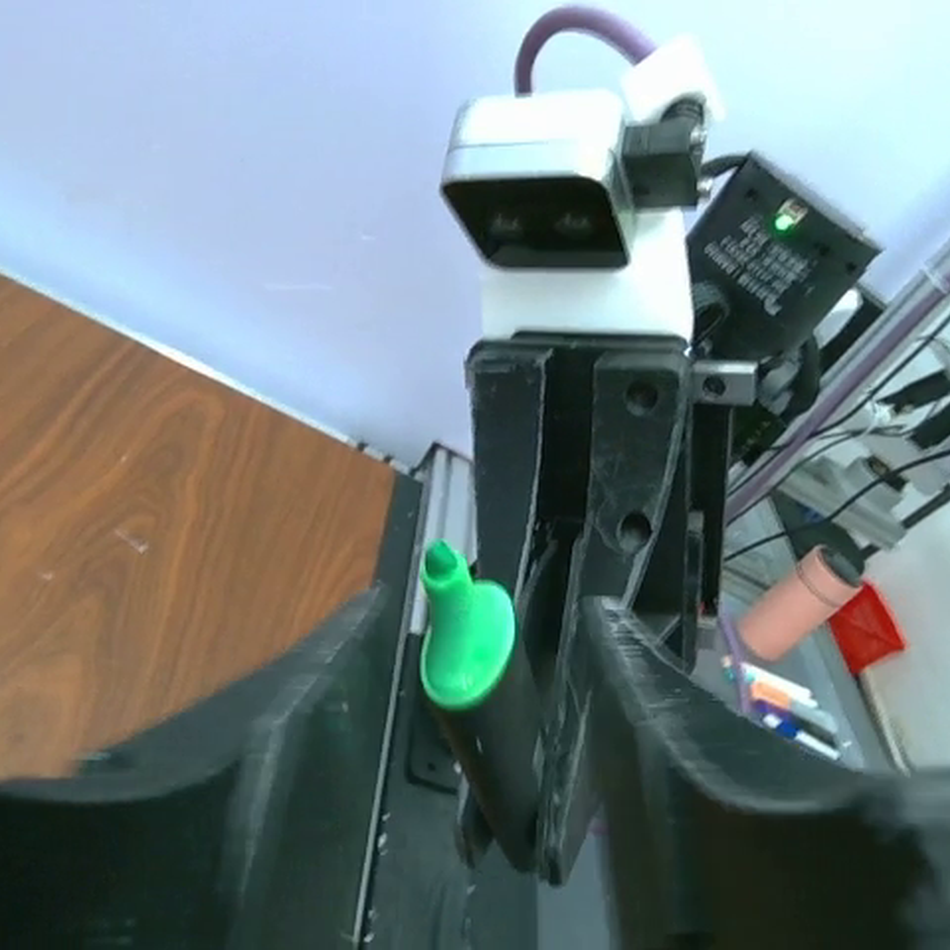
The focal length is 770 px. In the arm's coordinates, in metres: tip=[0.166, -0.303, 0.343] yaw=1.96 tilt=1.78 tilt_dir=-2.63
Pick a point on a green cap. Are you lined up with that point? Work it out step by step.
Green cap: at (468, 648)
Where the gripper would land if it went straight down: (484, 608)
Error right in the picture ≈ -0.003 m
Error up in the picture ≈ -0.014 m
Picture right, in the arm's axes = (cos(yaw), sin(yaw)) = (cos(1.96), sin(1.96)) = (-0.379, 0.925)
Picture up, in the arm's axes = (-sin(yaw), cos(yaw)) = (-0.925, -0.379)
Move = error right · picture right + error up · picture up = -0.003 · (-0.379, 0.925) + (-0.014) · (-0.925, -0.379) = (0.014, 0.003) m
Target = tip + move = (0.166, -0.303) + (0.014, 0.003) = (0.180, -0.300) m
Length of the move = √(0.014² + 0.003²) = 0.014 m
Lined up (within 0.02 m)? 0.014 < 0.02, so yes
